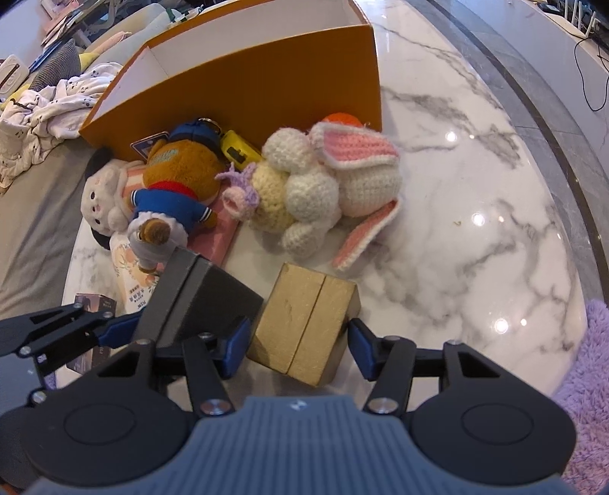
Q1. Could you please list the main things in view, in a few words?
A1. Soft toys, gold box, dark box, orange-brown box, marble table, gripper

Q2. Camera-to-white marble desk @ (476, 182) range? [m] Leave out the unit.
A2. 0.207

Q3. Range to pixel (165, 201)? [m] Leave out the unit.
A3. 0.193

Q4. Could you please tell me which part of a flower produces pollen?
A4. The anther

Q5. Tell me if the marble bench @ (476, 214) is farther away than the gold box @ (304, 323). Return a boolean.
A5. true

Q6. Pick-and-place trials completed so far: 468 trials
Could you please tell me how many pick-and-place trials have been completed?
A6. 468 trials

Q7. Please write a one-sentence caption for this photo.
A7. A gripper reaches toward boxes and soft toys on a marble tabletop.

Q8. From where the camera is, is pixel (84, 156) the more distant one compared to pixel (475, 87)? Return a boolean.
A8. true

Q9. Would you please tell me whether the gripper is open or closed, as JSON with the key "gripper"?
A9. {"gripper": "open"}

